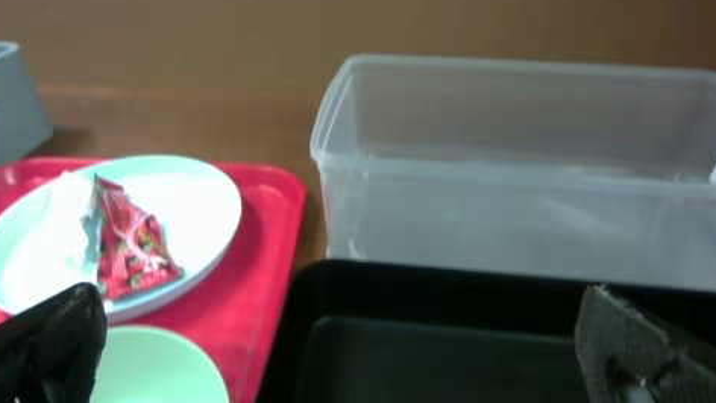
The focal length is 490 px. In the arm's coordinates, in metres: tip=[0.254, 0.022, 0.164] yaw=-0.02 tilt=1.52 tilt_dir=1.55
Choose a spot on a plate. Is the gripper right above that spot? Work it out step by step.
Plate: at (178, 185)
Spot straight below the gripper: below the picture
Offset right in the picture ~ -0.143 m
Offset up in the picture ~ 0.285 m
Picture right, in the arm's axes = (cos(yaw), sin(yaw)) = (cos(-0.02), sin(-0.02)) = (1.000, -0.020)
Picture up, in the arm's axes = (-sin(yaw), cos(yaw)) = (0.020, 1.000)
Move = offset right * picture right + offset up * picture up = -0.143 * (1.000, -0.020) + 0.285 * (0.020, 1.000) = (-0.137, 0.288) m
Target = tip + move = (0.254, 0.022) + (-0.137, 0.288) = (0.117, 0.310) m
Length of the move = sqrt((-0.137)**2 + 0.288**2) = 0.319 m
Lined up (within 0.02 m)? 0.319 >= 0.02, so no
